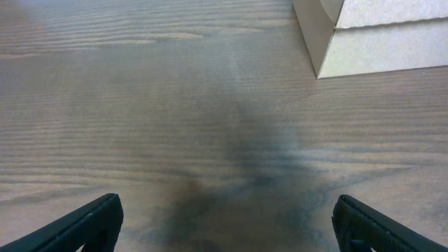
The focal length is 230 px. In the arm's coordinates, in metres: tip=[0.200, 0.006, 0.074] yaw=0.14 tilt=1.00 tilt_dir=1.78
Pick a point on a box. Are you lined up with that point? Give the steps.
Box: at (369, 36)
Spot straight below the gripper: (235, 230)
Gap right in the image ≈ 0.117 m
Gap up in the image ≈ 0.142 m
Image right, in the arm's axes = (cos(yaw), sin(yaw)) = (cos(0.14), sin(0.14)) = (0.990, 0.140)
Image up, in the arm's axes = (-sin(yaw), cos(yaw)) = (-0.140, 0.990)
Move = gap right · image right + gap up · image up = 0.117 · (0.990, 0.140) + 0.142 · (-0.140, 0.990) = (0.096, 0.157) m
Goal = tip + move = (0.200, 0.006) + (0.096, 0.157) = (0.296, 0.163) m
Length of the move = √(0.096² + 0.157²) = 0.184 m
Lined up (within 0.02 m)? 0.184 ≥ 0.02, so no
